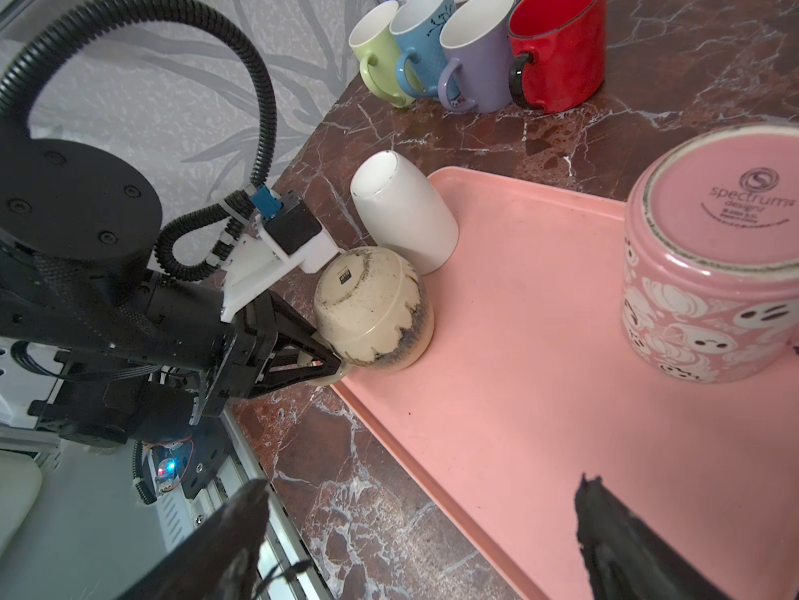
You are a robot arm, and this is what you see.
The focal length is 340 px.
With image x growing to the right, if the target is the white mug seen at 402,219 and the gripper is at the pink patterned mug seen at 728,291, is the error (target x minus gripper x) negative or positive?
negative

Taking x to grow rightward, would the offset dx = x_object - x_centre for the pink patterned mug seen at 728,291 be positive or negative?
positive

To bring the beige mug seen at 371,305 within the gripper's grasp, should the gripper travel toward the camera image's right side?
no

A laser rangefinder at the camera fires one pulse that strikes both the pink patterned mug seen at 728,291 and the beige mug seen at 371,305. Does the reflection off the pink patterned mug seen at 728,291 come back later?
no

